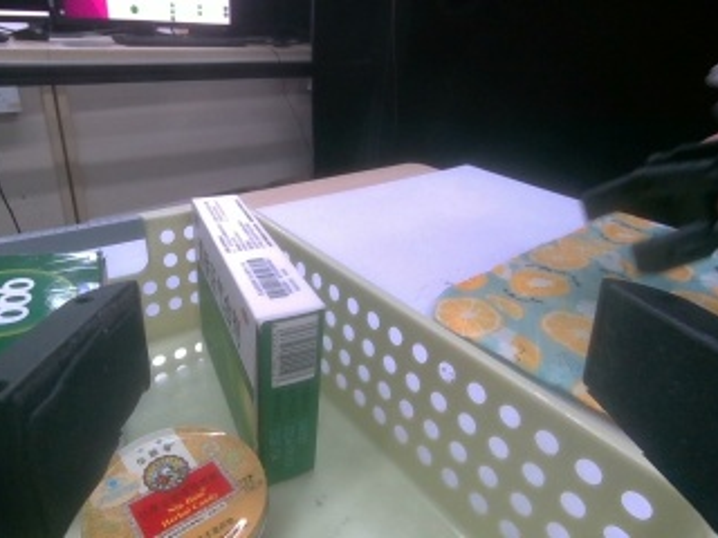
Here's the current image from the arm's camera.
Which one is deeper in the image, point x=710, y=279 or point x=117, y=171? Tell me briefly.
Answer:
point x=117, y=171
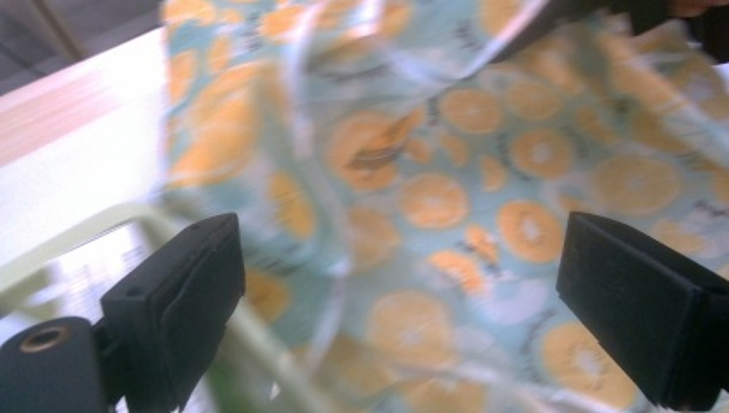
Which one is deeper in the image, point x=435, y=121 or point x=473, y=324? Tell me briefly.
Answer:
point x=435, y=121
